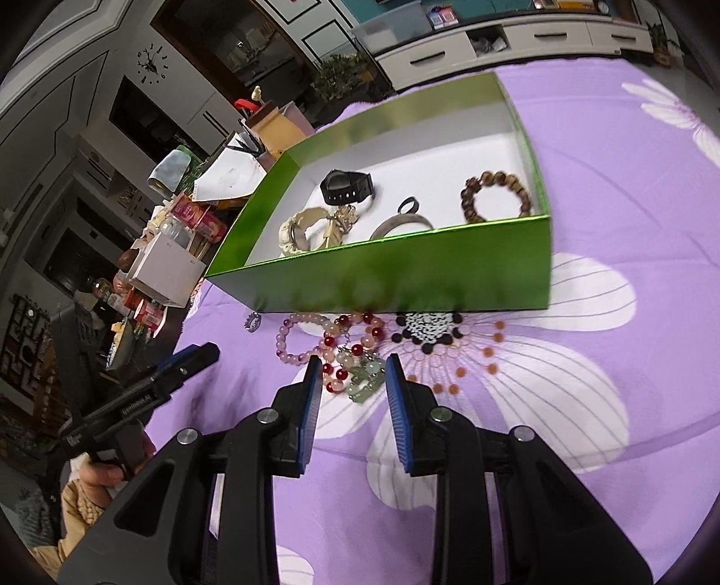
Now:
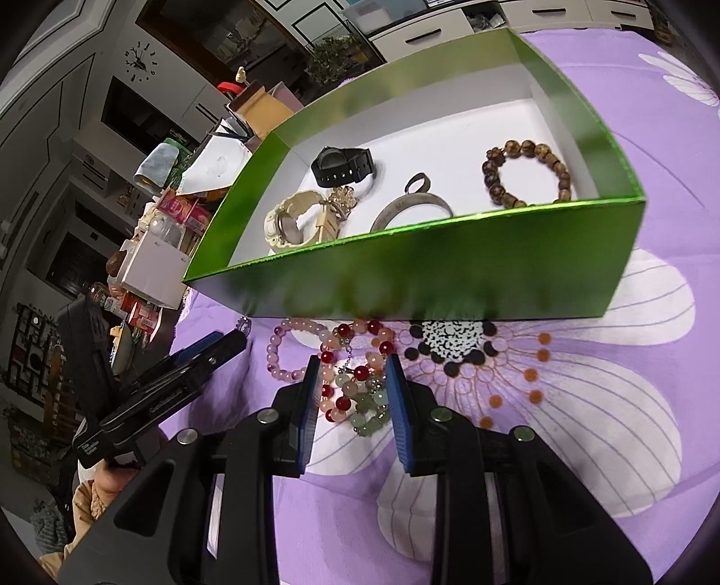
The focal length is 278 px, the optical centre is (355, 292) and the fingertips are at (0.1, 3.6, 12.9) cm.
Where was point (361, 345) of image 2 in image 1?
[357, 332]
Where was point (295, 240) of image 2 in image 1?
[304, 247]
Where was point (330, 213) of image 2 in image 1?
[335, 227]
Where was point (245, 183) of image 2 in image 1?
[260, 197]
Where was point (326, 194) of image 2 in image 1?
[332, 210]
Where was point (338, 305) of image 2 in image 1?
[339, 300]
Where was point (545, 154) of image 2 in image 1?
[512, 183]
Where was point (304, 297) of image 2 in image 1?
[310, 294]
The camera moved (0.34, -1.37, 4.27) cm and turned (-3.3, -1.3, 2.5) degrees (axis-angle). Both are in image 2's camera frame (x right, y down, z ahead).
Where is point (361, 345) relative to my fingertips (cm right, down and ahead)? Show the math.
In image 1: (357, 332)
Lens distortion: small
With the camera's turn undone = (357, 332) rotated by (3.3, 1.3, -2.5) degrees = (365, 316)
Disparity in y = 316 − 345 = -29 px
Pixels from centre = 316 − 292 = 24 px
Depth = (focal length × move down − pixels from centre × move ahead) ÷ disparity = (278 × (-1.37) − 24 × 4.27) ÷ (-29) = (-380.86 − 102.48) ÷ (-29) = -483.34 ÷ (-29) = 16.7 cm
Right of the camera = (x − centre x) × depth ÷ focal length = (361 − 355) × 16.7 ÷ 278 = 0.4 cm
Down from the camera = (y − centre y) × depth ÷ focal length = (345 − 292) × 16.7 ÷ 278 = 3.2 cm
Offset = (right, down, depth) − fingertips = (0.4, 3.2, 16.7) − (0.1, 3.6, 12.9) = (0.3, -0.4, 3.8) cm
Between the fingers? no
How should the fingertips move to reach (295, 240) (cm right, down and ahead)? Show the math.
In image 1: (304, 247)
Lens distortion: small
With the camera's turn undone = (304, 247) rotated by (3.3, 1.3, -2.5) degrees = (308, 233)
Disparity in x = 308 − 295 = 13 px
Pixels from centre = 308 − 355 = -47 px
Depth = (focal length × move right − pixels from centre × move ahead) ÷ disparity = (278 × 0.34 − (-47) × 4.27) ÷ 13 = (94.52 − (-200.69)) ÷ 13 = 295.21 ÷ 13 = 22.7 cm
Right of the camera ≈ -5.1 cm
Down from the camera ≈ -4.4 cm
Offset = (right, down, depth) − fingertips = (-5.1, -4.4, 22.7) − (0.1, 3.6, 12.9) = (-5.2, -8.0, 9.8) cm
Between the fingers? no
